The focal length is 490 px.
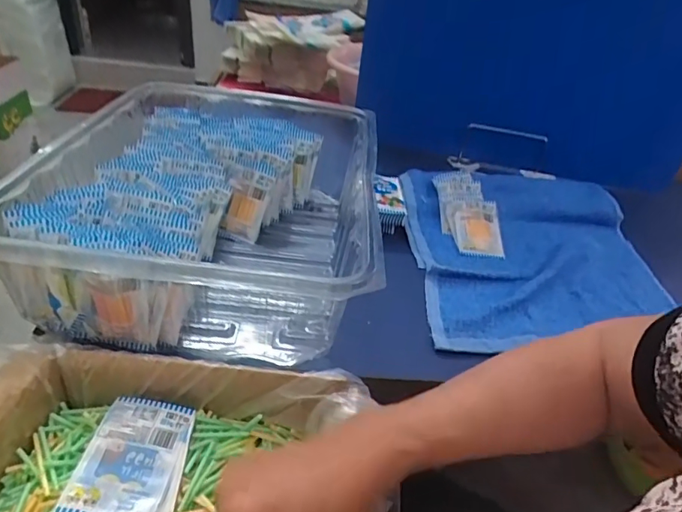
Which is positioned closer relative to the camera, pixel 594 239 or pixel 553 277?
pixel 553 277

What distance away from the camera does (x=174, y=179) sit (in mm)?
598

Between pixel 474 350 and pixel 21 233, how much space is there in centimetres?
44.5

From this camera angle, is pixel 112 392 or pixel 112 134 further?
pixel 112 134

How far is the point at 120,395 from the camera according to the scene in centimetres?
42.8

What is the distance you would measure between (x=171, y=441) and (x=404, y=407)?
199mm

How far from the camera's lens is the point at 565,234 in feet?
2.446

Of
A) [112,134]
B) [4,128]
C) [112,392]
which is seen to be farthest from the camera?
[4,128]

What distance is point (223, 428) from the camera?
0.429 meters

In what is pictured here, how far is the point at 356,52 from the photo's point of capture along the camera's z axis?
1185mm

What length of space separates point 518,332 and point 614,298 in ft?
0.539

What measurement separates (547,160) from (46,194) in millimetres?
818

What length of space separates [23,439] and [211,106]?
50.9 cm

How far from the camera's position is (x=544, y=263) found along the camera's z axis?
2.199ft

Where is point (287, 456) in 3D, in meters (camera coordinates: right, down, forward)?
(-0.033, 0.124, 0.304)

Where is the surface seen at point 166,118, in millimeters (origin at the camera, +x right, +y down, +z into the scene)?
(-254, -201, 717)

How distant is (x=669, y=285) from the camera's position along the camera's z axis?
1.136 meters

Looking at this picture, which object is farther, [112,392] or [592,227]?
[592,227]

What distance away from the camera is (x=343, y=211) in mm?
690

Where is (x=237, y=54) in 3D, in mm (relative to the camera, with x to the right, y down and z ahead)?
(-268, -521, 1269)

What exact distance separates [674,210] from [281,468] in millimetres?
1009

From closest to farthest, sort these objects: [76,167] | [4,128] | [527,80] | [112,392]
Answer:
[112,392]
[76,167]
[527,80]
[4,128]

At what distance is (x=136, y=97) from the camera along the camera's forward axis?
2.370 feet
